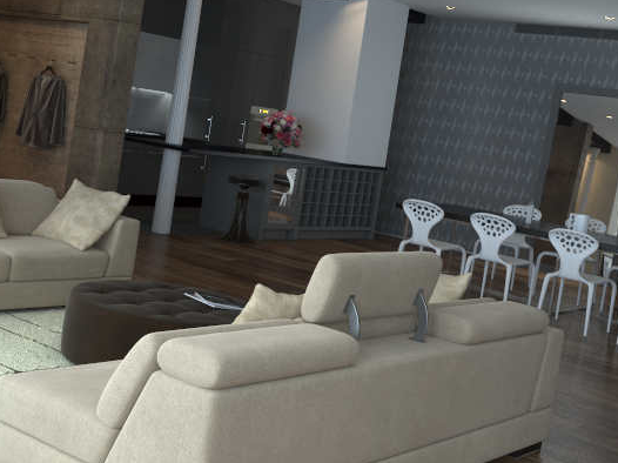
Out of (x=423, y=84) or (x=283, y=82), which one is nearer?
(x=423, y=84)

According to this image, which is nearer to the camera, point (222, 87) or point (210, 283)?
point (210, 283)

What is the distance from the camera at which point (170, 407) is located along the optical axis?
3.17 m

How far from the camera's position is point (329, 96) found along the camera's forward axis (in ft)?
41.3

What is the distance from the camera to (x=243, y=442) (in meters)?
3.21

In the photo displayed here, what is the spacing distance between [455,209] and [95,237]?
4.71 metres

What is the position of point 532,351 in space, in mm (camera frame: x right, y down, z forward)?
(1023, 546, 4851)

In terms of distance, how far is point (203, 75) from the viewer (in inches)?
543

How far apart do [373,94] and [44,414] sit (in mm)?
9631

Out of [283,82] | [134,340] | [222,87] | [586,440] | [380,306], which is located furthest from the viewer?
[283,82]

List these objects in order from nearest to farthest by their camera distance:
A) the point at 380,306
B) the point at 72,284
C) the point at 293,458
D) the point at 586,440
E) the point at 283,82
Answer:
the point at 293,458 < the point at 380,306 < the point at 586,440 < the point at 72,284 < the point at 283,82

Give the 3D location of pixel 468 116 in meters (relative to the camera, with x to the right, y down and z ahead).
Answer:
(2.07, -1.49, 13.51)

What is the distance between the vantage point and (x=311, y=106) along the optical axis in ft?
41.8

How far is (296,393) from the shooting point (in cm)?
339

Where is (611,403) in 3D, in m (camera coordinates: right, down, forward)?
(1.80, 1.02, 6.37)

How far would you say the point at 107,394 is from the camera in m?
3.32

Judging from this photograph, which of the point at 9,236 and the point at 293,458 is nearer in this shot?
the point at 293,458

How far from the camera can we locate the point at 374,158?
42.6 feet

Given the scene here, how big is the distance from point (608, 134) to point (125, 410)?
10.1 metres

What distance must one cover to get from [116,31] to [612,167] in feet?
20.3

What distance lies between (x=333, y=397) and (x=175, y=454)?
0.64 meters

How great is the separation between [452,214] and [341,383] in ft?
21.1

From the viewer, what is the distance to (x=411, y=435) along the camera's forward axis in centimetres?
406
